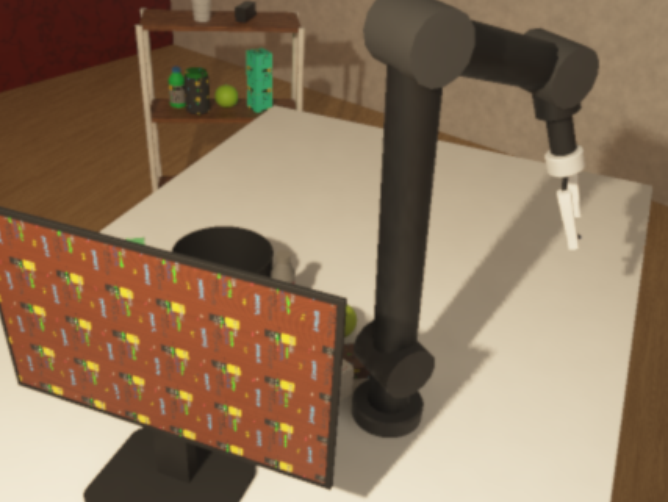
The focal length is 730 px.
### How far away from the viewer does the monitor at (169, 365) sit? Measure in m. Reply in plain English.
The monitor at (169, 365) has a depth from the camera of 0.955 m.

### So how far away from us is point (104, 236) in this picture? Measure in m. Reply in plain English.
The distance from the camera to point (104, 236) is 0.884 m.

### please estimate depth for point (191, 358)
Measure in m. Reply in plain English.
The distance from the camera to point (191, 358) is 0.934 m.

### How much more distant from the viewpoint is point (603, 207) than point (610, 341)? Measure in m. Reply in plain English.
Measured from the camera, point (603, 207) sits behind point (610, 341) by 0.488 m.

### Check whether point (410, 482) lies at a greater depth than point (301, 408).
Yep.

